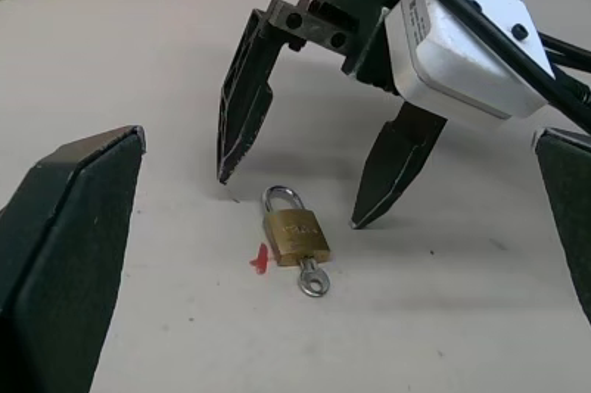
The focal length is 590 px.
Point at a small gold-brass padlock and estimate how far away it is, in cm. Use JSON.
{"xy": [294, 233], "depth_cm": 24.7}
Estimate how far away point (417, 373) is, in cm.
22.0
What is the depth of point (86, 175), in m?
0.077
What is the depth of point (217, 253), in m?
0.240
